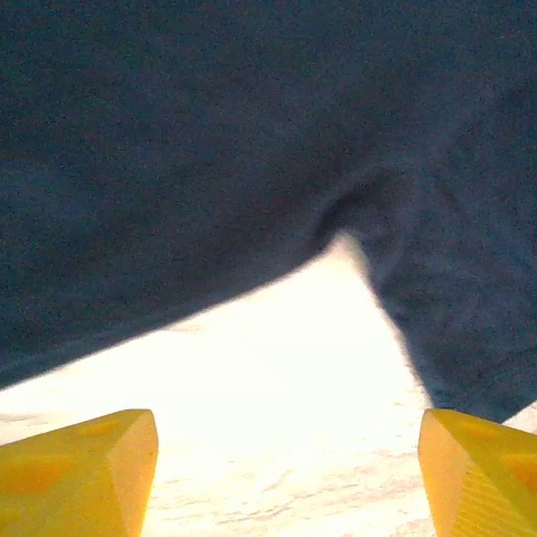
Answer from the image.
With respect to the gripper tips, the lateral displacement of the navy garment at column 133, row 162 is 4.3 cm to the left.
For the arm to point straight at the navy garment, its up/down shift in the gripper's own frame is 4.6 cm up.
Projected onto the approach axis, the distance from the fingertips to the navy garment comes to 5.4 cm.
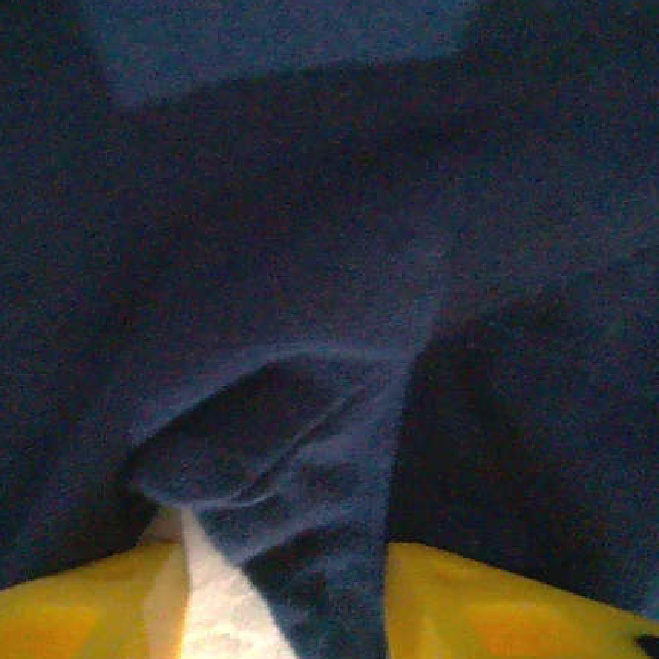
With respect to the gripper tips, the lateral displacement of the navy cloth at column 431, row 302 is 1.8 cm to the right.
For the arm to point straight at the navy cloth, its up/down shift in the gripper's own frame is 4.4 cm up.
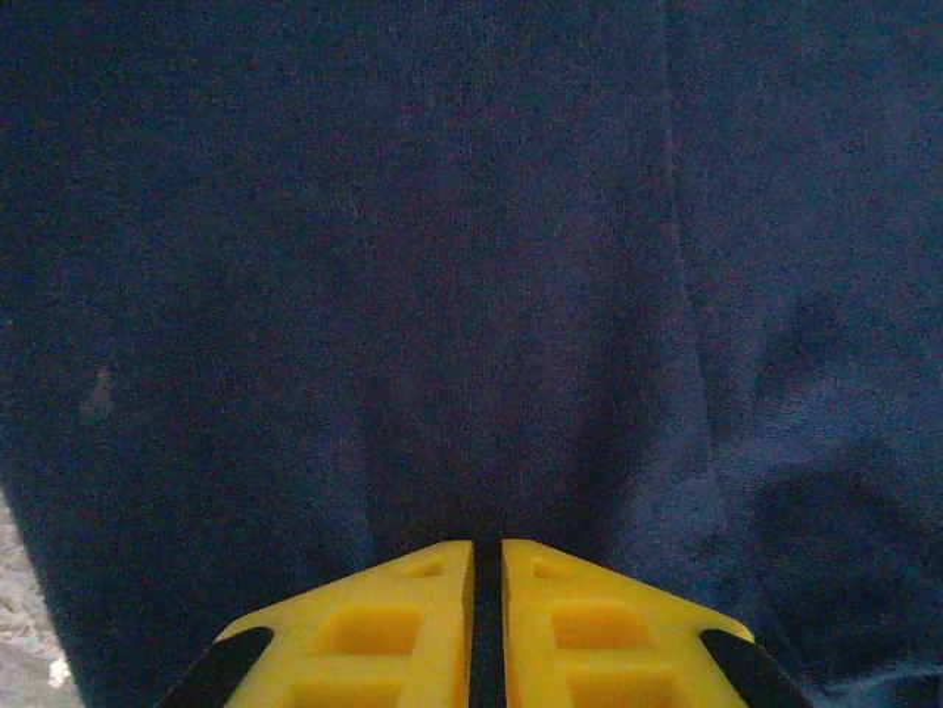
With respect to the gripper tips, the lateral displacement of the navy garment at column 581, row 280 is 1.4 cm to the right.
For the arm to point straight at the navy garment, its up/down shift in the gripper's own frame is 4.4 cm up.
